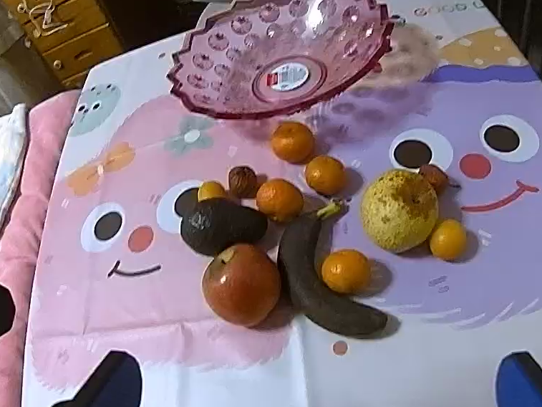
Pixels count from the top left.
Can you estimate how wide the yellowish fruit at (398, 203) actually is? Just about 6.9 cm.
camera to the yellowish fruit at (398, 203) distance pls It's roughly 35.3 cm from the lens.
